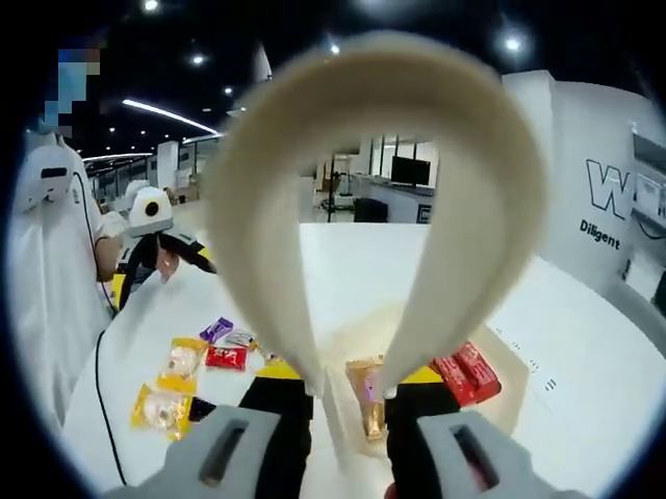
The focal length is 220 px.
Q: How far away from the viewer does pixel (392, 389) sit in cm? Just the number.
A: 8
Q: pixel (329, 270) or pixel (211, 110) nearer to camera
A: pixel (329, 270)
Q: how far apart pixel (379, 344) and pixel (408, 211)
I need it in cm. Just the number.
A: 222
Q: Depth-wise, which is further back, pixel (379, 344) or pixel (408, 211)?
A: pixel (408, 211)
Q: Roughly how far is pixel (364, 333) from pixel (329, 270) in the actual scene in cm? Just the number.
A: 19
